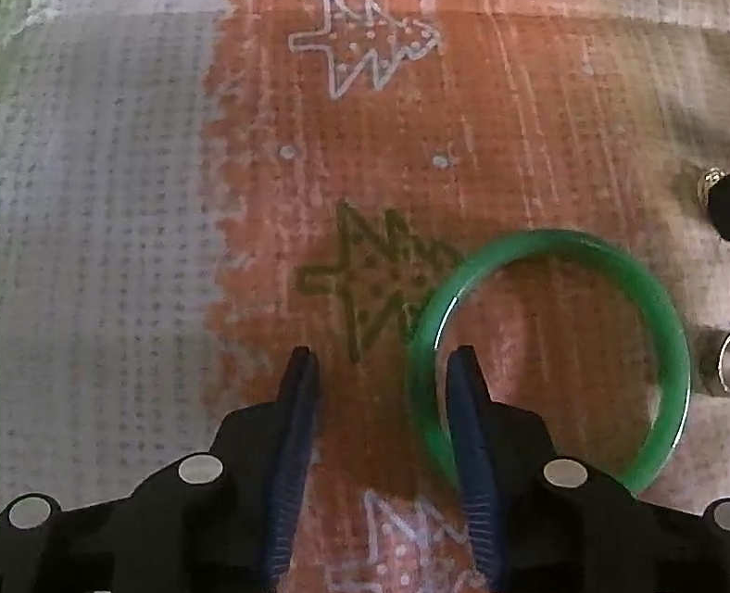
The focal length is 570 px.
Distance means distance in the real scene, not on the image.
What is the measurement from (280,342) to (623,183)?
0.101 metres

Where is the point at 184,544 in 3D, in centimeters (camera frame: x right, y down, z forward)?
(-2.3, 3.3, 6.6)

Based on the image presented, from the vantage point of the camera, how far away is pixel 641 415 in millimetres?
133

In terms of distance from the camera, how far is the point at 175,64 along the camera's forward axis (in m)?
0.139

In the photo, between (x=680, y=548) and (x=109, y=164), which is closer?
(x=680, y=548)

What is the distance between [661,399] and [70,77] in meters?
0.182

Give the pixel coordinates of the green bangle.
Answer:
(548, 354)

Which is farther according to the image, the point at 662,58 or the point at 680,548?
the point at 662,58

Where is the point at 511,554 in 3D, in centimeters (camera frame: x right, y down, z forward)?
(1.9, 3.4, 6.8)

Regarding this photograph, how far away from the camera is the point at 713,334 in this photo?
0.455ft

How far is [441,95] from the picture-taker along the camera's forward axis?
146 mm

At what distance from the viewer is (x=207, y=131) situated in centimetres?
13.6

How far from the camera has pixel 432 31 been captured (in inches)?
5.90

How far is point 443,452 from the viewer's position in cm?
12.4

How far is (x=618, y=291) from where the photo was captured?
0.459 ft

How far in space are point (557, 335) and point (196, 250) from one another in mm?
90

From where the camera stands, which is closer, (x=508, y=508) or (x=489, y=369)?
(x=508, y=508)
